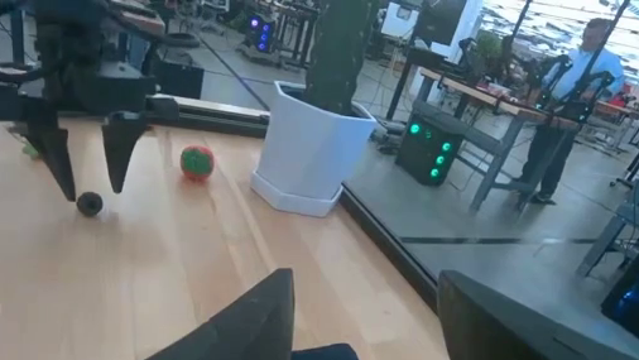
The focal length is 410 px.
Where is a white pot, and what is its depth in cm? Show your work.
Location: (316, 139)
Endpoints: (265, 141), (356, 163)
Size in the image = √((356 − 265)² + (163 − 141)²) = 94 px
Physical size ≈ 11.9 cm
Distance = focal length × physical size ÷ size in the image = 410 × 11.9 ÷ 94 = 51.9 cm
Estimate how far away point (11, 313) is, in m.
0.286
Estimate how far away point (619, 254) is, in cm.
270.5
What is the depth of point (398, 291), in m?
0.453
